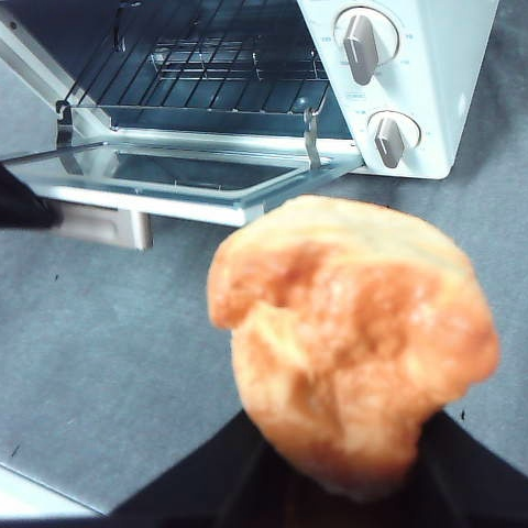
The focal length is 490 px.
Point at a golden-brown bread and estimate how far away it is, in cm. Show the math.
Position in the image: (347, 341)
Edge pixels: (230, 235), (439, 409)
Apparent size = sqrt((439 - 230)^2 + (409 - 235)^2) = 272 px
Actual size ≈ 4.5 cm
Depth = focal length * actual size / apparent size = 490 * 4.5 / 272 = 8.1 cm
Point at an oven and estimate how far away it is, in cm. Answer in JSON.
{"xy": [440, 99], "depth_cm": 30.4}
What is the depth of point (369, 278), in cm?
7.5
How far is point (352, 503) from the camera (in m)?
0.081
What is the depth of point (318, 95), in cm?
44.9
